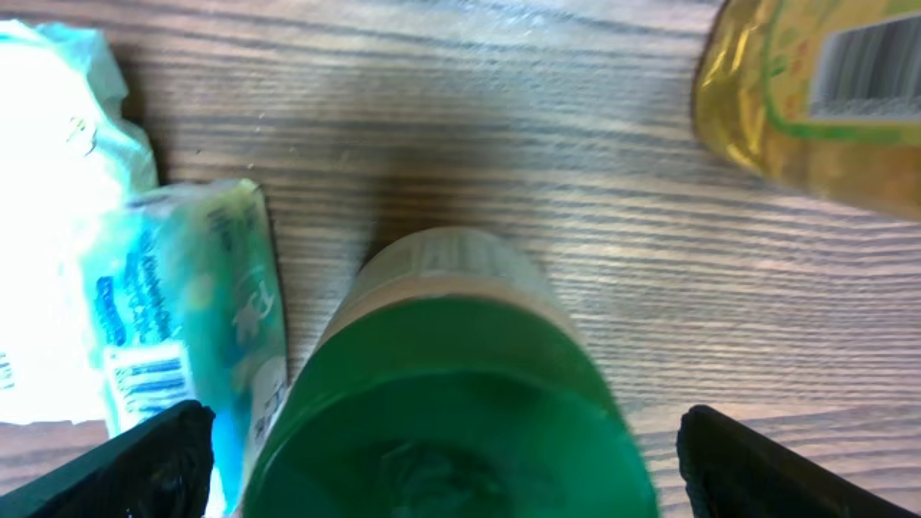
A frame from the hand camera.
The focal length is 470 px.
1. Before grasping, in my camera's picture, do I need to go up or down to point straight at the green-capped container at (448, 366)?
up
2. Tell me how far into the scene the green-capped container at (448, 366) sits, measured from the camera.
approximately 60 millimetres
